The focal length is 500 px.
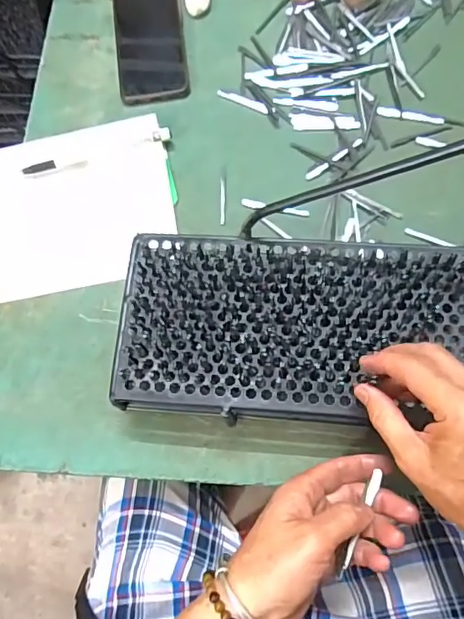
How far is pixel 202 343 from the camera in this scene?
1.280 feet

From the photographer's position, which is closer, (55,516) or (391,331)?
(391,331)

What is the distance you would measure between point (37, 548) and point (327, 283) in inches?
36.33

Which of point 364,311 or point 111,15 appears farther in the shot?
point 111,15

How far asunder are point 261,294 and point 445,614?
29.6 centimetres

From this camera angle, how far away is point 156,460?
1.404ft

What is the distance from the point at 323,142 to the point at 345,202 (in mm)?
73

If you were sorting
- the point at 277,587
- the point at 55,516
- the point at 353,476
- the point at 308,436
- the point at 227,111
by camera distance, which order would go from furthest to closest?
1. the point at 55,516
2. the point at 227,111
3. the point at 308,436
4. the point at 353,476
5. the point at 277,587

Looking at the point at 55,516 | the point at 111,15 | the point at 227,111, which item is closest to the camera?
the point at 227,111

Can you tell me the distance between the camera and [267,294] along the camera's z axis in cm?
39.7

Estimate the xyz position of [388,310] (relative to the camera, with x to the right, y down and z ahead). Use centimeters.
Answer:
(12.2, 0.1, 38.2)

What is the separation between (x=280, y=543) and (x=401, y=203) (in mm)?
361

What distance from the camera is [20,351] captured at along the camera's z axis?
0.477 meters

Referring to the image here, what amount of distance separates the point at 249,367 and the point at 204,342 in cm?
4.1

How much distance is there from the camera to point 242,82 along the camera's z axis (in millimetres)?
565

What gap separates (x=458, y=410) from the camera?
0.269 m

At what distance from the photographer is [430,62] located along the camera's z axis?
1.816 feet

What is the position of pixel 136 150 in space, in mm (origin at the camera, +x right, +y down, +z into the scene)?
(-99, -165, 532)

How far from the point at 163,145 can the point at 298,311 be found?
260 mm

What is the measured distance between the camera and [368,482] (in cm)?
33.1

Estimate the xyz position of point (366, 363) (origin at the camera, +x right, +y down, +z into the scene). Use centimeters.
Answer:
(8.9, 3.6, 32.4)

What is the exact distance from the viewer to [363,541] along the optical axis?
316mm

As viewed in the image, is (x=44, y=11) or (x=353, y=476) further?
(x=44, y=11)
